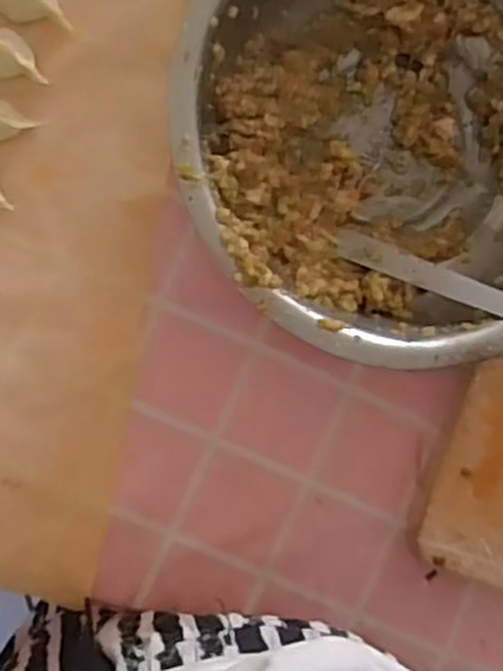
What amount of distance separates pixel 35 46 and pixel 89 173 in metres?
0.084

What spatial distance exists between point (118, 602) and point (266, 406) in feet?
0.532

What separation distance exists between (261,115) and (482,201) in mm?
167

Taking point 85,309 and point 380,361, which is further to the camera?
point 85,309

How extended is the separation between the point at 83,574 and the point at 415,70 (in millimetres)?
403

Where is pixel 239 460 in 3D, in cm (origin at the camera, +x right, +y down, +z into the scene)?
(-0.8, 8.5, 53.0)

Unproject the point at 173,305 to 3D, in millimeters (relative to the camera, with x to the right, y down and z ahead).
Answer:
(-51, -19, 513)

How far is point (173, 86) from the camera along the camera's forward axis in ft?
1.413

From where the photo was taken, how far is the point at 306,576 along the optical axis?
0.582 metres

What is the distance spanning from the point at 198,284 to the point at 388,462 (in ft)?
0.619

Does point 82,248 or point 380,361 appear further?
point 82,248

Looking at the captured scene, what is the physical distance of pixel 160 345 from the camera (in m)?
0.513

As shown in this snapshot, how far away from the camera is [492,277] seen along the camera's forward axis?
0.503 m

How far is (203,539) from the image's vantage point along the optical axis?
53.3cm

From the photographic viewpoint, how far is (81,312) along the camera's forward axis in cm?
50.4

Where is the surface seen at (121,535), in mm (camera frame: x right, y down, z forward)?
(-86, 132, 517)

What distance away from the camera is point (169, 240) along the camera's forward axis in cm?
50.9

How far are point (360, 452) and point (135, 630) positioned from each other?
20.3 cm

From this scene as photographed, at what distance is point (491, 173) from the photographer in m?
0.529

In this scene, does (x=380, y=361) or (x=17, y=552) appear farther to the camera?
(x=17, y=552)

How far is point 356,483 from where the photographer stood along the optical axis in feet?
1.942
